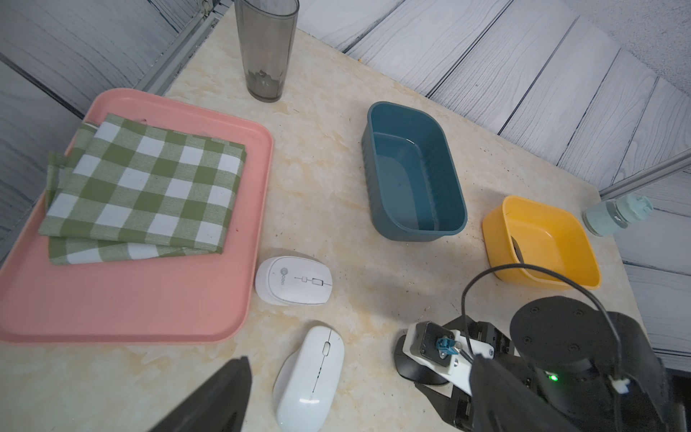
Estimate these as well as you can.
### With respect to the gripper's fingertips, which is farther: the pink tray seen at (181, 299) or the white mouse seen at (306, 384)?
The pink tray

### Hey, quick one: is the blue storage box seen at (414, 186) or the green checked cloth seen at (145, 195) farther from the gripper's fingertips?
The blue storage box

